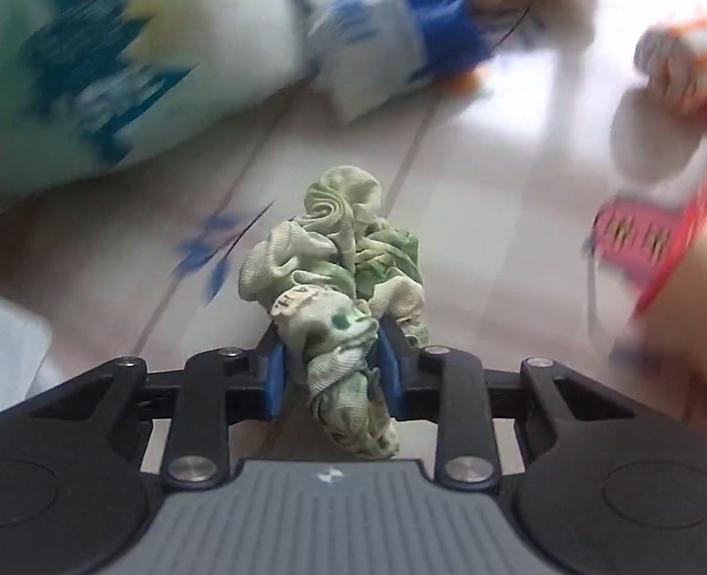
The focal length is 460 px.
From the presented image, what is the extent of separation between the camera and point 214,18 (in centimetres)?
17.3

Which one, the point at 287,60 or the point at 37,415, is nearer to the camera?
the point at 37,415

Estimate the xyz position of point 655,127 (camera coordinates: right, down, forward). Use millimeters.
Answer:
(149, -73, 184)

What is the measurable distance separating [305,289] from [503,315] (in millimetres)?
81

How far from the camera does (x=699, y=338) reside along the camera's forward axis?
12.8 cm

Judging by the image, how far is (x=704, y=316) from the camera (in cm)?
12.3

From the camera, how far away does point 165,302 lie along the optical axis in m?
0.196

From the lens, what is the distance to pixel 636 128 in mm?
185

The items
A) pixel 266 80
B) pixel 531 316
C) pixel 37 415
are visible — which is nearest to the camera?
pixel 37 415

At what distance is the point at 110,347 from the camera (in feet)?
0.625

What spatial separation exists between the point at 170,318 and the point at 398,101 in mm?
147

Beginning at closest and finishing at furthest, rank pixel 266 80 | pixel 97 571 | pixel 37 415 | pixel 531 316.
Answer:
pixel 97 571 < pixel 37 415 < pixel 531 316 < pixel 266 80

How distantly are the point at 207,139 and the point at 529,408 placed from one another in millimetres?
205

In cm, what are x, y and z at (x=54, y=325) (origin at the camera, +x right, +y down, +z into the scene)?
(-14.8, 2.4, 19.9)

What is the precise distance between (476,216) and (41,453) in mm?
166

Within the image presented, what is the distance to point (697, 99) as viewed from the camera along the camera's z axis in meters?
0.168

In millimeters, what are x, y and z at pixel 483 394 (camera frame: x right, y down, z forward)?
(24, 20, 82)

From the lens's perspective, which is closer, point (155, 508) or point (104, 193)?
point (155, 508)

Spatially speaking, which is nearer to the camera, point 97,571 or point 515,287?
point 97,571

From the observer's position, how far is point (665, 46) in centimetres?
16.6

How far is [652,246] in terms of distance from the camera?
0.165m

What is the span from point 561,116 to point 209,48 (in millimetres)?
164

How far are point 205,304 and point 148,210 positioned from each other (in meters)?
0.064
